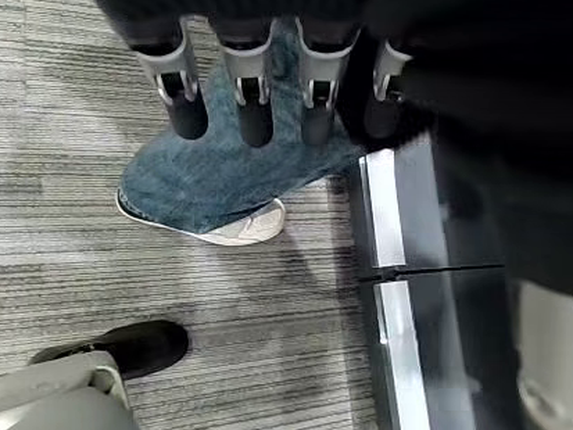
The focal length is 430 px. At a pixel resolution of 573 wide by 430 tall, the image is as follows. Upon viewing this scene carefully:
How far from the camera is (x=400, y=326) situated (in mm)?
532

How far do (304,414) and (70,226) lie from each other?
1.381 ft

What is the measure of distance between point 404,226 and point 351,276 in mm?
166

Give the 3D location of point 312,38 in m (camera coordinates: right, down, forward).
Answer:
(0.007, -0.045, 0.113)

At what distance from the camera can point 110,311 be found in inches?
23.29

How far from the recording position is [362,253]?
62.1cm

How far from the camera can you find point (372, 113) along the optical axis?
0.150 metres

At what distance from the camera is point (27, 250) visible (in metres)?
0.582

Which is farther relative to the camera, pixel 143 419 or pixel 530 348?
pixel 143 419

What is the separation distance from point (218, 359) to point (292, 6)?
1.973ft

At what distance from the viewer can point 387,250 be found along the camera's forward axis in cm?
55.4

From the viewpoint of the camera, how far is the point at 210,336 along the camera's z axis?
0.618 metres

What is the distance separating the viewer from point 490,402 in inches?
21.32

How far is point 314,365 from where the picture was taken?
650mm

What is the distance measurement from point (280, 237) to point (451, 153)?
2.025 ft

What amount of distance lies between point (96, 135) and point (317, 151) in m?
0.481

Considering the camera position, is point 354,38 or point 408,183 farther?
point 408,183

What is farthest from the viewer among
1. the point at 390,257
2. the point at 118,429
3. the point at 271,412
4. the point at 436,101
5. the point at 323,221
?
the point at 323,221

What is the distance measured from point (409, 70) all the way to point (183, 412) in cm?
62.0

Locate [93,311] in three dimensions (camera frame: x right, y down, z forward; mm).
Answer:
(-253, 128, 586)

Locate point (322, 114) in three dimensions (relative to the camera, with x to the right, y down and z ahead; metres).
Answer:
(0.013, -0.035, 0.153)

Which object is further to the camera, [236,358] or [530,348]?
[236,358]

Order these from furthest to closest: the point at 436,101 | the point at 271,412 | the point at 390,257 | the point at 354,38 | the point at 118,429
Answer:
1. the point at 271,412
2. the point at 390,257
3. the point at 118,429
4. the point at 354,38
5. the point at 436,101
